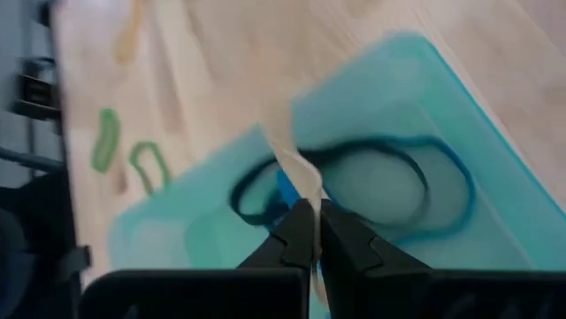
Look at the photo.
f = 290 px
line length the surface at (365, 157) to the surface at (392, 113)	3.8 cm
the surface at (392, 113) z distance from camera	21.3 cm
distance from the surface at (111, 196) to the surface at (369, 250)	33.0 cm
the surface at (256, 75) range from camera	26.7 cm
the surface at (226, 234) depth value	25.2 cm
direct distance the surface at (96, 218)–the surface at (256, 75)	24.2 cm
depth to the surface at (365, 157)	21.4 cm
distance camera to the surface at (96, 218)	32.2 cm
